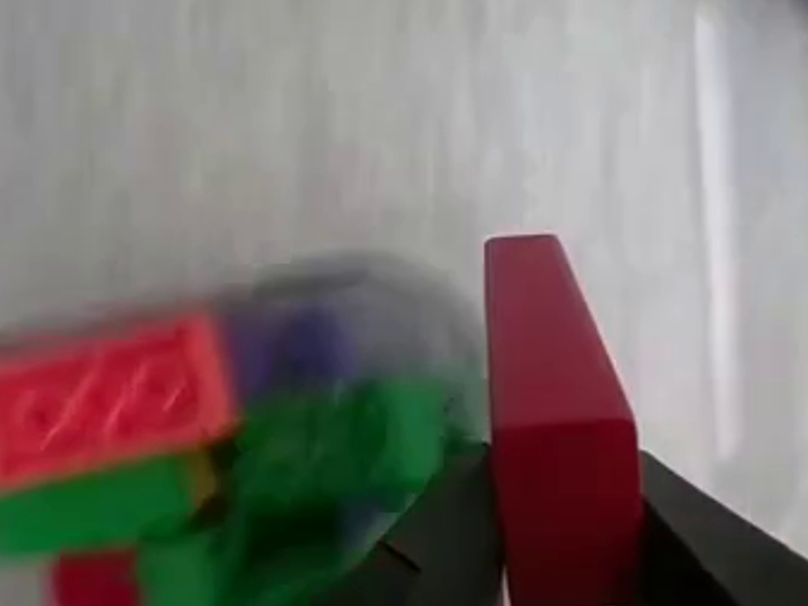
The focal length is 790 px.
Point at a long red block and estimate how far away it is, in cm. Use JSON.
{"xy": [559, 420], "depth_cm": 8.1}
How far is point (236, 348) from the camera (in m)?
0.23
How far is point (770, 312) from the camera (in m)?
0.29
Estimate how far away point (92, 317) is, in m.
0.27
